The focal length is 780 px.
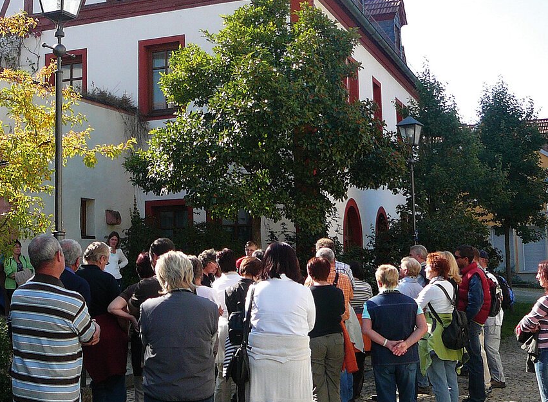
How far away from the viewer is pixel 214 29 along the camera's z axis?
18.1 metres

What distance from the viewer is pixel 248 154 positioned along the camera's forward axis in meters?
12.8

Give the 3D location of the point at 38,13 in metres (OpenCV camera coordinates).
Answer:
(-6.01, -4.78, 19.50)

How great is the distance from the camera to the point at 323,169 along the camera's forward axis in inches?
546

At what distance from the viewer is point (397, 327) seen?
276 inches

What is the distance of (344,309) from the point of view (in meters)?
6.85

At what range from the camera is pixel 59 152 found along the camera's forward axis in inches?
277

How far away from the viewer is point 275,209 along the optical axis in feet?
43.6

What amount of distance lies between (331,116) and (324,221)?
1931 millimetres

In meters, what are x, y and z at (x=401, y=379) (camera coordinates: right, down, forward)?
(1.13, 1.59, 7.07)

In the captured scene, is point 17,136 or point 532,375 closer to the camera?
point 17,136

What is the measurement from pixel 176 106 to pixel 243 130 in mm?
5790

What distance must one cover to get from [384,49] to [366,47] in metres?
1.45

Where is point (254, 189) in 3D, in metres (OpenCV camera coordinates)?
(-0.32, -0.19, 12.96)

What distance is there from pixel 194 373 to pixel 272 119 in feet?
25.4

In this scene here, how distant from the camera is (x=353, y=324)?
8965 mm

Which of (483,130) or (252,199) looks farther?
(483,130)

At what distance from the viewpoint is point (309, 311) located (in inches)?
235

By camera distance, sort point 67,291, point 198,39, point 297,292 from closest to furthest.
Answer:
point 67,291 < point 297,292 < point 198,39

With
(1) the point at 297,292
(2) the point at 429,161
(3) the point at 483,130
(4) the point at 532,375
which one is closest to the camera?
(1) the point at 297,292

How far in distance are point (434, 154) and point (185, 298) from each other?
17542 mm

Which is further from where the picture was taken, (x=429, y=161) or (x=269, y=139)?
(x=429, y=161)

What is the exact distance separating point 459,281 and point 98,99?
11.5m
